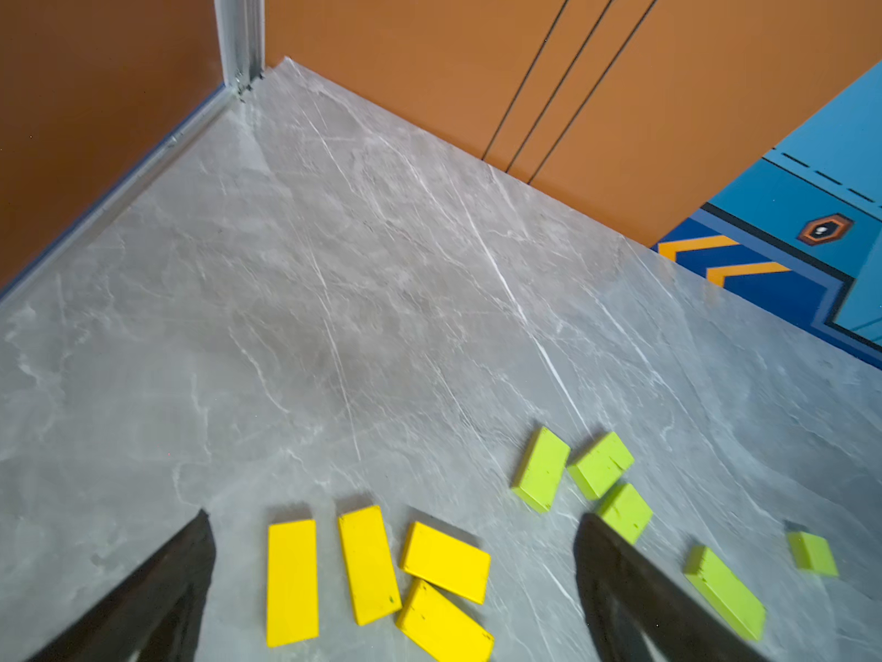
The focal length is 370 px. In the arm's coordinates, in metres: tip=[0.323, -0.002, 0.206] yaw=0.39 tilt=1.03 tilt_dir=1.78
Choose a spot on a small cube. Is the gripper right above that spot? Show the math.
Small cube: pixel (598, 467)
Spot straight below the gripper: (318, 551)
Gap right in the picture: about 0.237 m
Gap up in the picture: about 0.061 m
Picture right, in the arm's axes = (cos(yaw), sin(yaw)) = (cos(0.39), sin(0.39)) = (0.925, 0.380)
Picture up, in the arm's axes = (-sin(yaw), cos(yaw)) = (-0.380, 0.925)
Move = gap right * picture right + gap up * picture up = 0.237 * (0.925, 0.380) + 0.061 * (-0.380, 0.925) = (0.196, 0.146) m
Goal = tip + move = (0.323, -0.002) + (0.196, 0.146) = (0.519, 0.144) m
Distance to move = sqrt(0.196^2 + 0.146^2) = 0.244 m
Lined up (within 0.02 m)? 0.244 >= 0.02, so no
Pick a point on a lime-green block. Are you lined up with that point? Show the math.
Lime-green block: pixel (713, 577)
Spot straight below the gripper: (318, 551)
Gap right in the picture: about 0.330 m
Gap up in the picture: about -0.016 m
Picture right, in the arm's axes = (cos(yaw), sin(yaw)) = (cos(0.39), sin(0.39)) = (0.925, 0.380)
Picture up, in the arm's axes = (-sin(yaw), cos(yaw)) = (-0.380, 0.925)
Move = gap right * picture right + gap up * picture up = 0.330 * (0.925, 0.380) + (-0.016) * (-0.380, 0.925) = (0.311, 0.111) m
Goal = tip + move = (0.323, -0.002) + (0.311, 0.111) = (0.634, 0.109) m
Distance to move = sqrt(0.311^2 + 0.111^2) = 0.330 m
Lined up (within 0.02 m)? 0.330 >= 0.02, so no
